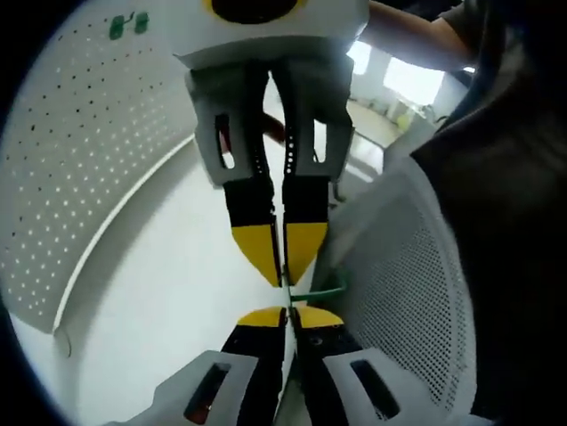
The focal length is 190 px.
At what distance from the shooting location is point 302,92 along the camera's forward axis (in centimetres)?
7.0

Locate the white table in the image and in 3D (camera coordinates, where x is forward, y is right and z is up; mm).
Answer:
(168, 292), at (197, -150, -102)

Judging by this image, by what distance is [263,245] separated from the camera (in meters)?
0.094

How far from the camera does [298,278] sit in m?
0.104

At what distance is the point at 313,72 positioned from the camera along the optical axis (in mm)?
65

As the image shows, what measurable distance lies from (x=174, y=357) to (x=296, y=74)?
0.911 ft

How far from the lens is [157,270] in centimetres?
21.2

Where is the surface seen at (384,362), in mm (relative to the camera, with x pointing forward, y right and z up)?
(42, 34, -51)

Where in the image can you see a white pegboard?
(79, 168)

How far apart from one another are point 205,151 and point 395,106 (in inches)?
181.48

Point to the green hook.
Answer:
(318,295)

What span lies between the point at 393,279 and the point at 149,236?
1.129 feet

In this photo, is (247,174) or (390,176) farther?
(390,176)

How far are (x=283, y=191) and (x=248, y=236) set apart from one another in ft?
0.092

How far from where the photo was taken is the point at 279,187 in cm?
35.8

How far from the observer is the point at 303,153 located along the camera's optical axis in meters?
0.081

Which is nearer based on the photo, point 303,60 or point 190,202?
point 303,60

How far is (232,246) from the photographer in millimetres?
262

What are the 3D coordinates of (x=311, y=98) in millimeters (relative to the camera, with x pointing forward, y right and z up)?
(72, 12, 50)

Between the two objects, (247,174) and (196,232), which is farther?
(196,232)
